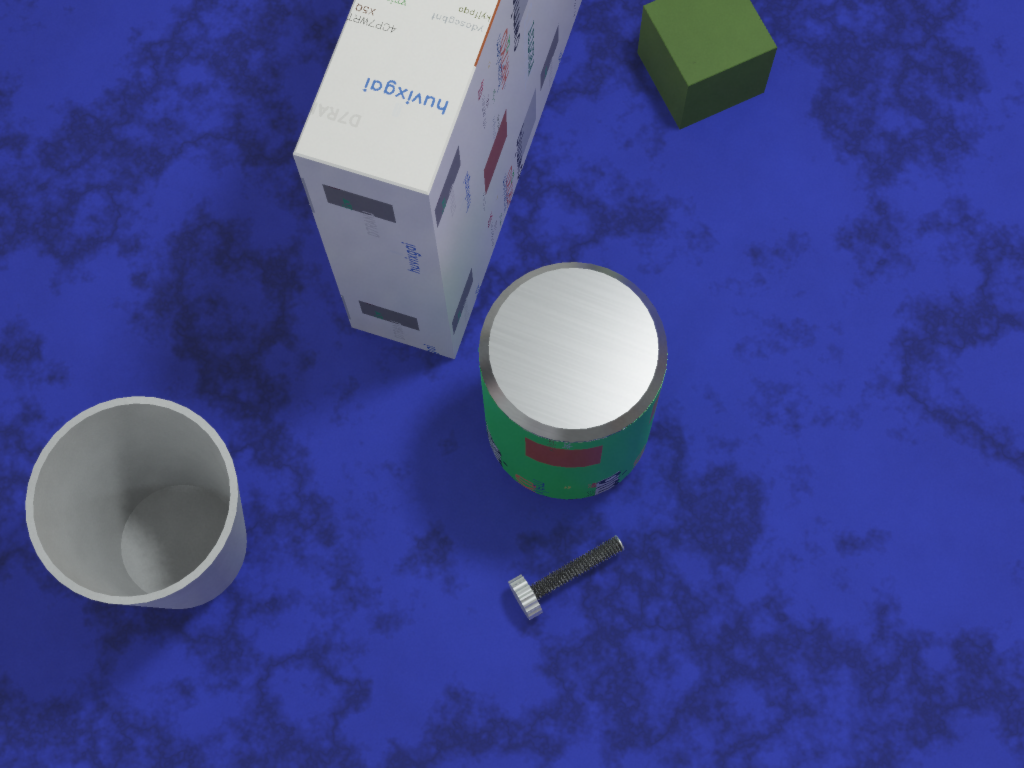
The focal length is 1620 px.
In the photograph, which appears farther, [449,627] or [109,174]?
[109,174]

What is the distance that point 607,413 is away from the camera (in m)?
0.622

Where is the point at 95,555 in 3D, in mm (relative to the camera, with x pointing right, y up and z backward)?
(-176, -72, -684)

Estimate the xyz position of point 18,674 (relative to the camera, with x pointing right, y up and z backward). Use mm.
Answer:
(-215, -127, -706)

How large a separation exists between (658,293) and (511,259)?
0.070m

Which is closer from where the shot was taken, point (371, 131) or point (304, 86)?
point (371, 131)

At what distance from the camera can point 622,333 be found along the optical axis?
631 millimetres

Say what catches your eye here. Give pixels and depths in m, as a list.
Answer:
- cube (705, 55): 0.736 m
- can (571, 378): 0.626 m

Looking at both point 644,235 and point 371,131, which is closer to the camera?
point 371,131

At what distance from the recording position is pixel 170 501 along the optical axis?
2.372 ft

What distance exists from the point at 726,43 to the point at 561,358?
198 millimetres

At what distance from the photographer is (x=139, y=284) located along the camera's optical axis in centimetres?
75.7

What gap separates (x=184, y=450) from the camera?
0.684 m

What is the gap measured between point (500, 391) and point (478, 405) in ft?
0.371

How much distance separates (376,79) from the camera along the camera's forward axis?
1.883 ft

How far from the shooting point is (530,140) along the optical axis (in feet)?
2.522

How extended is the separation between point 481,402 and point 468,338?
31 mm

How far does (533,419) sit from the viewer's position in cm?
62.2
